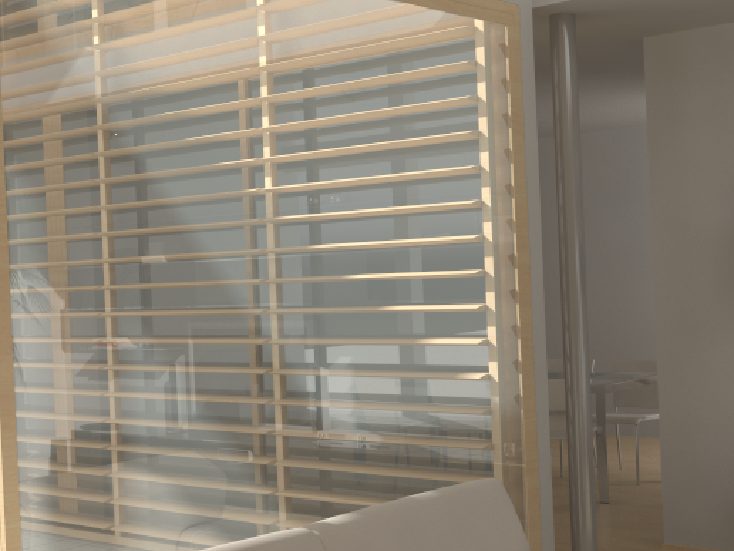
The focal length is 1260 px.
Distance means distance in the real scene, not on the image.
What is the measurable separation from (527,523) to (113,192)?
8.44ft

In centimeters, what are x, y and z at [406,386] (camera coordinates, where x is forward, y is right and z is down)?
(497, 16, 44)

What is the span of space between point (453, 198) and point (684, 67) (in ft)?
6.16

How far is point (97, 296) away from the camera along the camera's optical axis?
154 inches

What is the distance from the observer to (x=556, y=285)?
37.6ft

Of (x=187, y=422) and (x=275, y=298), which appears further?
(x=275, y=298)

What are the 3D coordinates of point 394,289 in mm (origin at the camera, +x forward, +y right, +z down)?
(4939, 110, 56)

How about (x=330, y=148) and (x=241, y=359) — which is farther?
(x=330, y=148)

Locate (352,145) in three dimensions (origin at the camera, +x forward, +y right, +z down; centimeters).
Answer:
(478, -6, -49)

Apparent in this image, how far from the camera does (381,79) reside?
16.2 ft

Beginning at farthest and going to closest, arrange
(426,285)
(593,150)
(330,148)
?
1. (593,150)
2. (426,285)
3. (330,148)

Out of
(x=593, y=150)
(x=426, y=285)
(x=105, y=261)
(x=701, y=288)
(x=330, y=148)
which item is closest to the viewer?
(x=105, y=261)

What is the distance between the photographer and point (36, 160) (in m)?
3.76

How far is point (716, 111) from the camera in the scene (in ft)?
20.6

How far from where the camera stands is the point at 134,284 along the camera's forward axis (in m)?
4.01

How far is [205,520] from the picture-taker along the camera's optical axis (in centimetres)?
420

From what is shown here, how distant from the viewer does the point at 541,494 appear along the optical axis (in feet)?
18.5

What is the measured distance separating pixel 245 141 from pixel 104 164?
0.60 meters

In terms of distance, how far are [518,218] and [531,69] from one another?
0.70 meters

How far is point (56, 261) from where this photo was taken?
3.80 metres

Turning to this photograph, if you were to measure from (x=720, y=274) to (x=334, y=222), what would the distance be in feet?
8.19

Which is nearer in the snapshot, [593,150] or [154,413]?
[154,413]

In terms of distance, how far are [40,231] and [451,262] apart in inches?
76.9
